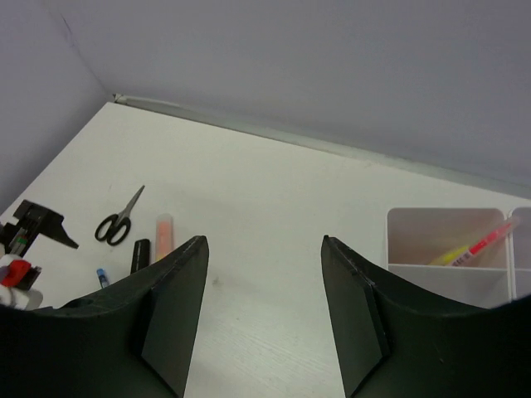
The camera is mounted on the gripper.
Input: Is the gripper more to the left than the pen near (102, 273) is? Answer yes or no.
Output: No
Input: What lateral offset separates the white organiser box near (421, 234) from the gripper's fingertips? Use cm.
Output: Right 15.3 centimeters
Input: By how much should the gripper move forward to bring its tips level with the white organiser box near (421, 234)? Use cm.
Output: 9.9 centimeters
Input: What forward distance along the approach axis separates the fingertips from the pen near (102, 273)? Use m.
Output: 0.151 meters
